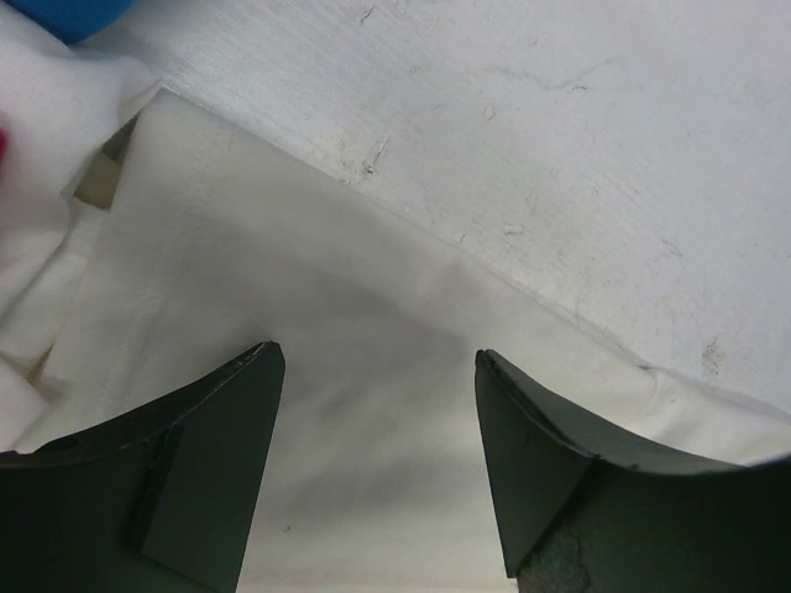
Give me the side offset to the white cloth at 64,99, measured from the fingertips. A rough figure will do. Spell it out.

fifty-four millimetres to the left

